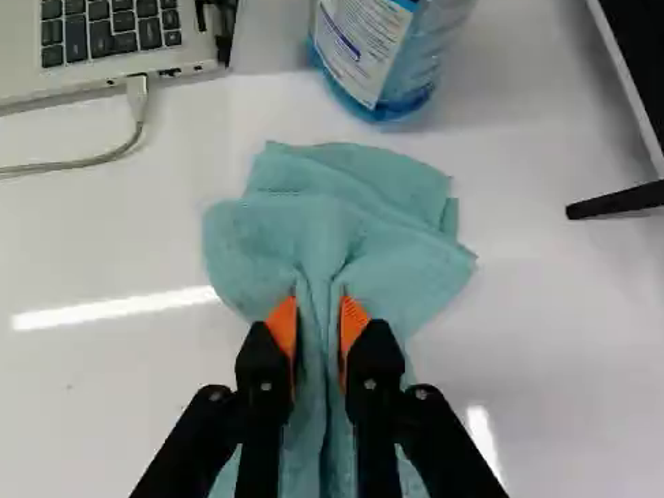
Input: The spot at pixel (612, 273) nearer to the lens than the tabletop @ (70, 393)?
[a] Yes [b] No
Output: b
Input: The spot at pixel (89, 399) nearer to the lens than the spot at pixel (165, 456)?
[a] No [b] Yes
Output: a
Input: Could you work out the distance between the tabletop @ (70, 393) and the spot at pixel (187, 198)?
[a] 28 mm [b] 83 mm [c] 48 mm [d] 143 mm
Output: d
Input: Estimate how far from the lens the spot at pixel (642, 434) is.
[a] 212 mm [b] 400 mm
Output: a
Input: What's the camera depth reading for the spot at pixel (187, 198)?
[a] 405 mm [b] 223 mm
Output: b
